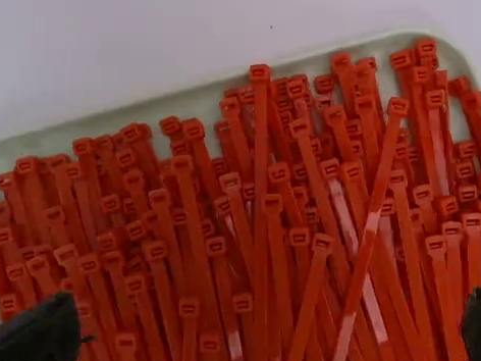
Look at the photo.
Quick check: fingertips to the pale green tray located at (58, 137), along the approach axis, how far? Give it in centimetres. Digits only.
11.5
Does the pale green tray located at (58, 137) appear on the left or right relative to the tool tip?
left
